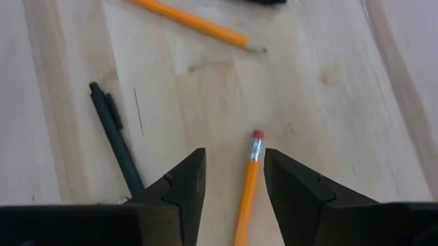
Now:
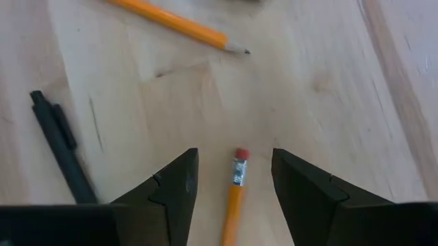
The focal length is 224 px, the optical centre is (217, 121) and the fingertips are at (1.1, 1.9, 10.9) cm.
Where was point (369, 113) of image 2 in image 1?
[372, 101]
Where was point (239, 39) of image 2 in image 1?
[258, 39]
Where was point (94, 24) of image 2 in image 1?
[139, 29]
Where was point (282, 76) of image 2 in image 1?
[295, 71]
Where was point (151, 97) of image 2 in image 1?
[184, 88]
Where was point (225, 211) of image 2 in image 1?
[242, 188]
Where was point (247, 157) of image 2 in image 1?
[262, 137]
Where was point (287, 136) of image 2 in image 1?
[298, 122]
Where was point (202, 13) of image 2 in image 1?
[227, 18]
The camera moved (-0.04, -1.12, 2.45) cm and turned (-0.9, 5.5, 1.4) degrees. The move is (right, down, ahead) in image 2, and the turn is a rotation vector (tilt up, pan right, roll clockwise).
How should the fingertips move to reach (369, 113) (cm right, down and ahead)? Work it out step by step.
In image 1: (372, 101)
Lens distortion: small
With the camera's turn undone = (372, 101) rotated by (0.9, -5.5, -1.4) degrees = (342, 95)
Shift in x = 342 − 369 = -27 px
Pixels from centre = 342 − 217 = 125 px
Depth = (focal length × move right − pixels from centre × move ahead) / shift = (224 × (-0.04) − 125 × 2.45) / (-27) = (-8.96 − 306.25) / (-27) = -315.21 / (-27) = 11.7 cm
Right of the camera = (x − centre x) × depth / focal length = (369 − 217) × 11.7 / 224 = 7.9 cm
Down from the camera = (y − centre y) × depth / focal length = (113 − 121) × 11.7 / 224 = -0.4 cm
From the fingertips = (right, down, depth) − fingertips = (7.9, -0.4, 11.7) − (1.1, 1.9, 10.9) = (6.8, -2.3, 0.8) cm
Between the fingers? no
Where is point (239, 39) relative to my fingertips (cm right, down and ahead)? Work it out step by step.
In image 1: (258, 39)
Lens distortion: small
With the camera's turn undone = (258, 39) rotated by (0.9, -5.5, -1.4) degrees = (234, 35)
Shift in x = 234 − 239 = -5 px, too small to triangulate
Estimated depth ≈ 12.7 cm
Right of the camera = (x − centre x) × depth / focal length = (239 − 217) × 12.7 / 224 = 1.2 cm
Down from the camera = (y − centre y) × depth / focal length = (39 − 121) × 12.7 / 224 = -4.6 cm
From the fingertips = (right, down, depth) − fingertips = (1.2, -4.6, 12.7) − (1.1, 1.9, 10.9) = (0.1, -6.5, 1.8) cm
Between the fingers? no
